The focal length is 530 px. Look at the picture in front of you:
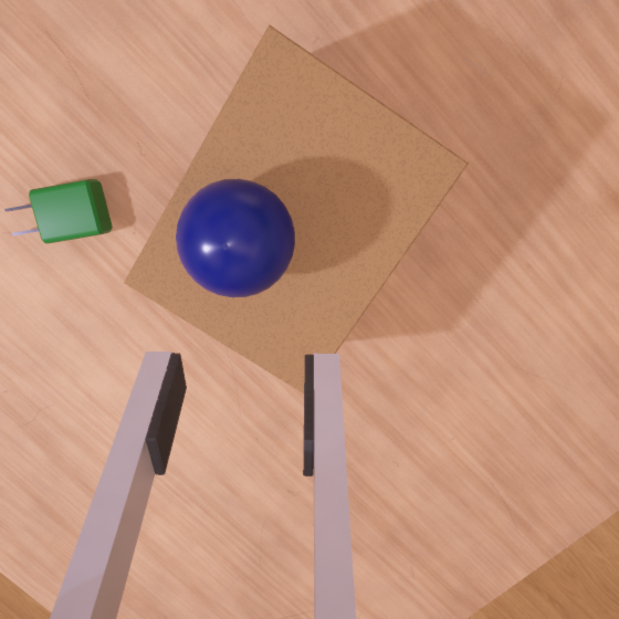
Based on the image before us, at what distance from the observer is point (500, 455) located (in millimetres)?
312

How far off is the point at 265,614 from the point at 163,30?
349 mm

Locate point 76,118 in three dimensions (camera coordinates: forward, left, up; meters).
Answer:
(0.275, 0.120, 0.099)

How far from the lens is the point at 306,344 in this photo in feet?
0.736

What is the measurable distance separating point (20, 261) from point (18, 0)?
13.1 cm

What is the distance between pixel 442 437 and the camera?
1.018 ft

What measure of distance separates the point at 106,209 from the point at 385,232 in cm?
15.7

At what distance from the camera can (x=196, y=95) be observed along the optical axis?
270 mm

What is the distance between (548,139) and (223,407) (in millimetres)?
227

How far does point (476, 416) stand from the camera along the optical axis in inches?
12.06

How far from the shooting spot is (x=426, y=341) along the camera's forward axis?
29.6cm

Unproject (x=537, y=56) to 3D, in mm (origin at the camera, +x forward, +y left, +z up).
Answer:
(259, -111, 123)

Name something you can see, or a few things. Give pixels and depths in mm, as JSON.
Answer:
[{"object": "ball", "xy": [235, 238], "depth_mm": 172}, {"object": "box", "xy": [331, 193], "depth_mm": 209}, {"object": "plug", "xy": [69, 211], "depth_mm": 269}]

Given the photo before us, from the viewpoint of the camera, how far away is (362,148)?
0.204 metres

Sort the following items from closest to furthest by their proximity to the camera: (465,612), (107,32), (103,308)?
(107,32) → (103,308) → (465,612)

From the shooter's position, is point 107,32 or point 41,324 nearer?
point 107,32

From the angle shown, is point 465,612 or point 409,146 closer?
point 409,146

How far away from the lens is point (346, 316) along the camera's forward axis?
221mm
